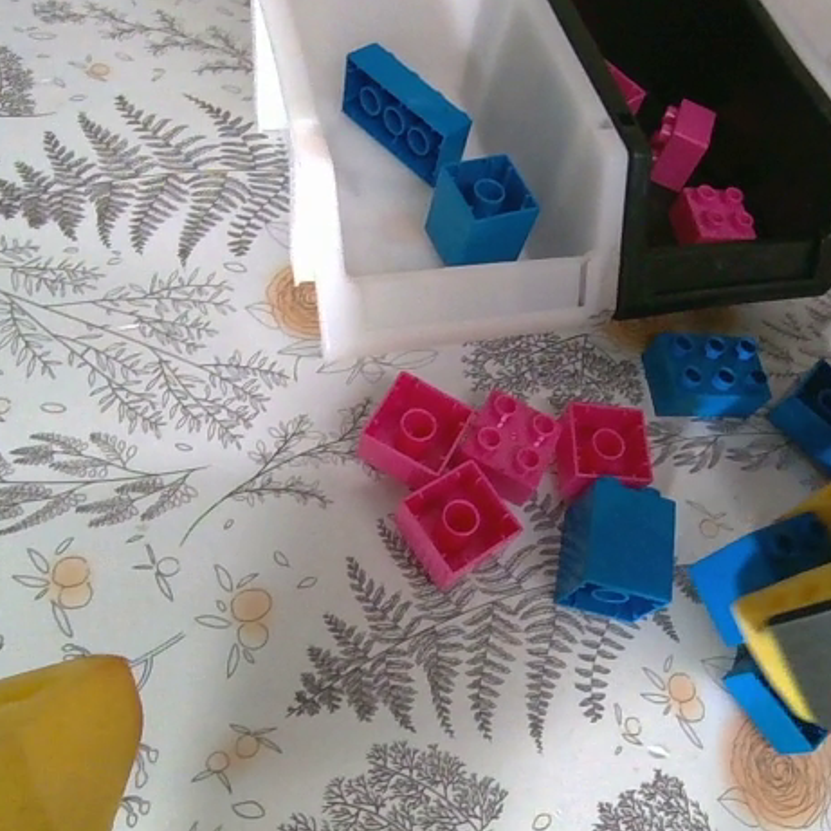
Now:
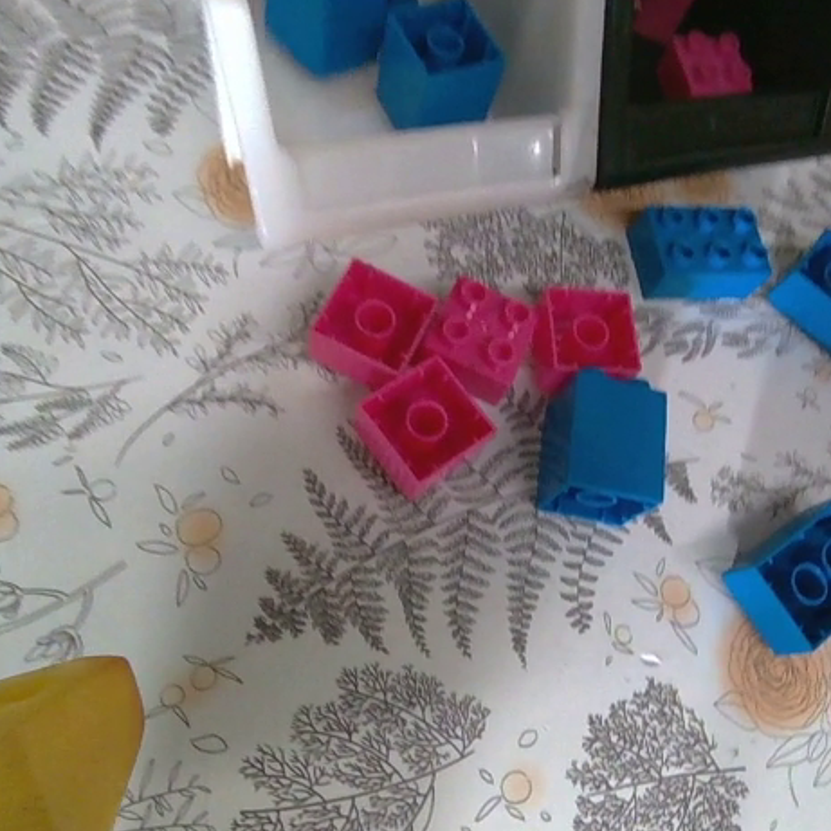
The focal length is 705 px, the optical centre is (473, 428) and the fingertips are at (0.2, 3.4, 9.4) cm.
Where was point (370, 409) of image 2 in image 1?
[411, 504]
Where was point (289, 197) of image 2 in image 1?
[351, 317]
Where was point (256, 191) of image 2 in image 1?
[324, 312]
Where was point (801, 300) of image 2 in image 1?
[798, 421]
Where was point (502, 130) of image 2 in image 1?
[535, 267]
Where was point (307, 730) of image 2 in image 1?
[338, 802]
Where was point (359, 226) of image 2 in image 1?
[408, 342]
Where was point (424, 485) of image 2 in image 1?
[454, 576]
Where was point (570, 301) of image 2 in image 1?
[590, 415]
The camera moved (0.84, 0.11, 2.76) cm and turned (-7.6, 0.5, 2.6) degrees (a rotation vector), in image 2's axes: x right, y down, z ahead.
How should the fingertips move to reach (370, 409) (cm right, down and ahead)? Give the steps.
Same point in image 1: (411, 504)
Lens distortion: small
Corrected for the turn = (411, 504) rotated by (7.6, -0.5, -2.6) degrees = (407, 413)
Shift in x = 407 - 370 = 37 px
Pixels from centre = 407 - 473 = -66 px
Depth = (focal length · move right - pixels from centre · move ahead) / shift = (705 · 0.84 - (-66) · 2.76) / 37 = (592.2 - (-182.16)) / 37 = 774.36 / 37 = 20.9 cm
Right of the camera = (x - centre x) · depth / focal length = (370 - 473) · 20.9 / 705 = -3.1 cm
Down from the camera = (y - centre y) · depth / focal length = (409 - 428) · 20.9 / 705 = -0.6 cm
From the fingertips = (right, down, depth) - fingertips = (-3.1, -0.6, 20.9) - (0.2, 3.4, 9.4) = (-3.3, -4.0, 11.5) cm
Between the fingers? no
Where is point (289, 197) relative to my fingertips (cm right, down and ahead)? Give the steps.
Same point in image 1: (351, 317)
Lens distortion: small
Corrected for the turn = (351, 317) rotated by (7.6, -0.5, -2.6) degrees = (334, 224)
Shift in x = 334 - 289 = 45 px
Pixels from centre = 334 - 473 = -139 px
Depth = (focal length · move right - pixels from centre · move ahead) / shift = (705 · 0.84 - (-139) · 2.76) / 45 = (592.2 - (-383.64)) / 45 = 975.84 / 45 = 21.7 cm
Right of the camera = (x - centre x) · depth / focal length = (289 - 473) · 21.7 / 705 = -5.7 cm
Down from the camera = (y - centre y) · depth / focal length = (197 - 428) · 21.7 / 705 = -7.1 cm
From the fingertips = (right, down, depth) - fingertips = (-5.7, -7.1, 21.7) - (0.2, 3.4, 9.4) = (-5.9, -10.5, 12.3) cm
Between the fingers? no
